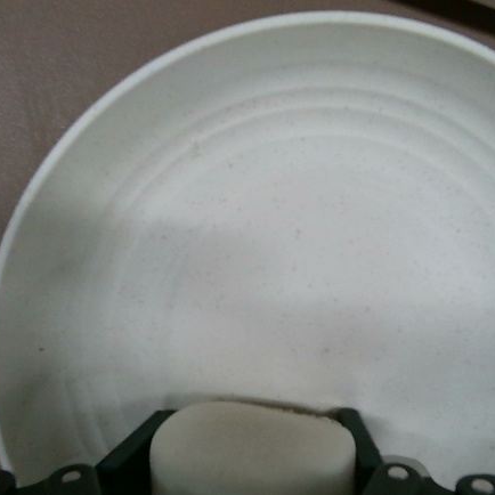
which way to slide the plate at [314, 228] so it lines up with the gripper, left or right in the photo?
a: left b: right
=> a
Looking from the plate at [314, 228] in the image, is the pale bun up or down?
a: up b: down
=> b
